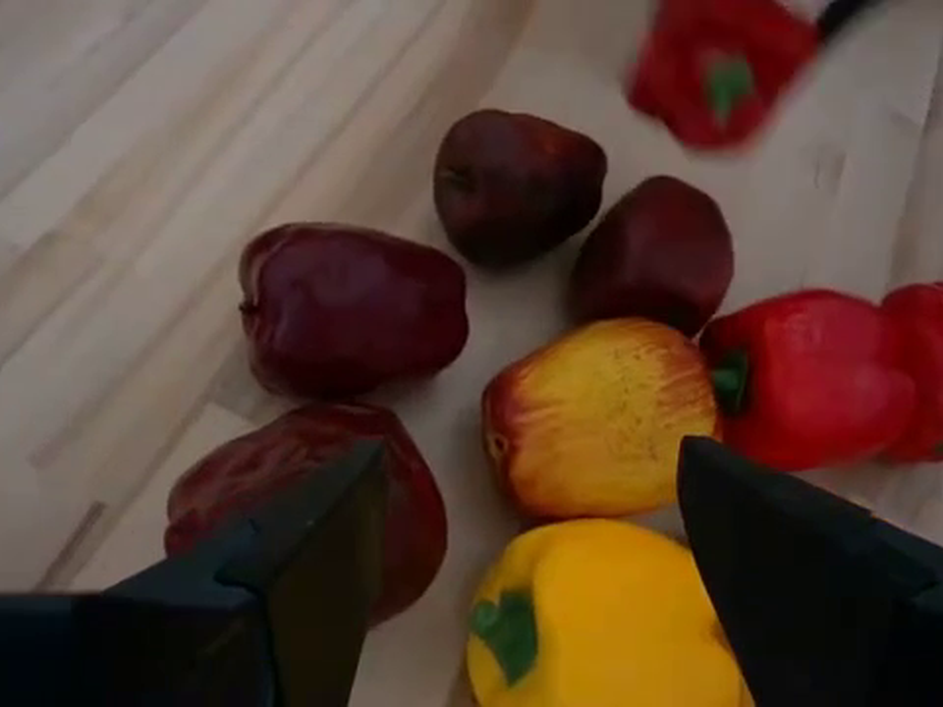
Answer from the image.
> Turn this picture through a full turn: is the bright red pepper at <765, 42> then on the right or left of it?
right
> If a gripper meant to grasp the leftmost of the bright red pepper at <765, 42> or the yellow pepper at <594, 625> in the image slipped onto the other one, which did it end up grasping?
the bright red pepper
